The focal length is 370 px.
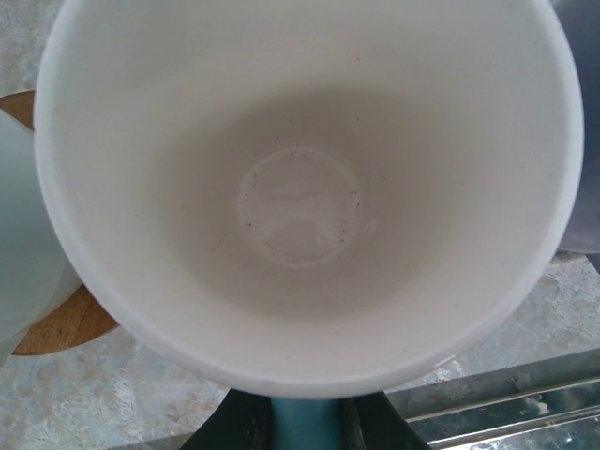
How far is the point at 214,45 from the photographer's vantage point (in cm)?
8.7

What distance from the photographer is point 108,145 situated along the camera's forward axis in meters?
0.072

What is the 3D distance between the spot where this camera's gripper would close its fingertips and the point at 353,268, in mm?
35

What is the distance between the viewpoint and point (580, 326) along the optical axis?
16.3cm

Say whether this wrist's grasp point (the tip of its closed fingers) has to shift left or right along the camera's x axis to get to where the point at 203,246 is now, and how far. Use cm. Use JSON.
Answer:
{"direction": "left", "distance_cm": 2.8}

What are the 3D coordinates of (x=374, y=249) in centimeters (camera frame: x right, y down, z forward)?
(2.4, 0.7, 11.9)

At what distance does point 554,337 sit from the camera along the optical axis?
16.2 cm

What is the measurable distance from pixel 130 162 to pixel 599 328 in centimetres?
19.9

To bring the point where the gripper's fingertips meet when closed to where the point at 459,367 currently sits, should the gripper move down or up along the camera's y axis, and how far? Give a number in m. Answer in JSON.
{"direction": "down", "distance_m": 0.028}

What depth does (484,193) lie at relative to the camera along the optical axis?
72mm

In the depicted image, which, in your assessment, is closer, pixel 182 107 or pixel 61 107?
pixel 61 107

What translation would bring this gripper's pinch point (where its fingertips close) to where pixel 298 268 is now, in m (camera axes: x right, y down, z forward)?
(-0.001, -0.017, 0.048)

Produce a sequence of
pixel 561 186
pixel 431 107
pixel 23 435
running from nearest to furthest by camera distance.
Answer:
pixel 561 186, pixel 431 107, pixel 23 435

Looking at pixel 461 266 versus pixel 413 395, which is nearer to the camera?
pixel 461 266

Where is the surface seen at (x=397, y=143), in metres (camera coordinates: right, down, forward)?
(0.029, -0.024, 0.108)

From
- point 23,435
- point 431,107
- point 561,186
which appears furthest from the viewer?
point 23,435

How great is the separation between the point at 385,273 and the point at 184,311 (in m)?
0.054

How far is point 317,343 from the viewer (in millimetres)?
64

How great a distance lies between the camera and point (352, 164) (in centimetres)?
14.0

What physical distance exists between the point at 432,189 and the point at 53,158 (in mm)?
82

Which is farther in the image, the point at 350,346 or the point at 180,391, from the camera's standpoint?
the point at 180,391

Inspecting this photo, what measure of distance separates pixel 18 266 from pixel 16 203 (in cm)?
1.5

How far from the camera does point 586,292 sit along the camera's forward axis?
0.164 meters

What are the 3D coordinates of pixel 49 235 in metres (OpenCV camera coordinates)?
(-0.068, 0.002, 0.099)

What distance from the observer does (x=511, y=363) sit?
160 millimetres

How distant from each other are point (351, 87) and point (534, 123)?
2.23 inches

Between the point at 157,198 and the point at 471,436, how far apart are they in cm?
15.9
